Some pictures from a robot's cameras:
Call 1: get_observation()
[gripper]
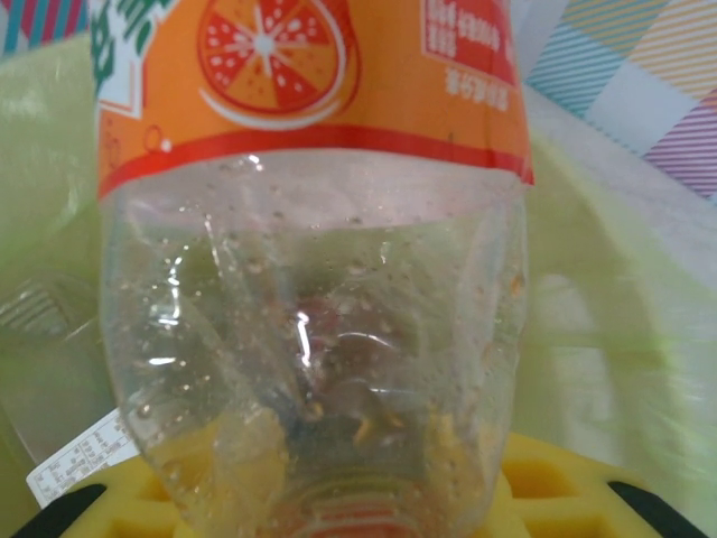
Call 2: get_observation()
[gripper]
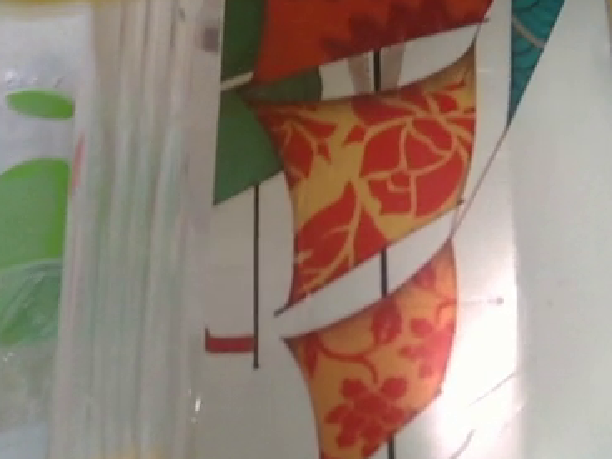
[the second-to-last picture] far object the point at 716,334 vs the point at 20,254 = point at 716,334
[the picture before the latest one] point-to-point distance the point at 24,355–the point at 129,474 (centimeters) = 18.6
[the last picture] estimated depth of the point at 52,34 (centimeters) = 34.2
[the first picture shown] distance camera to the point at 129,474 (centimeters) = 6.5
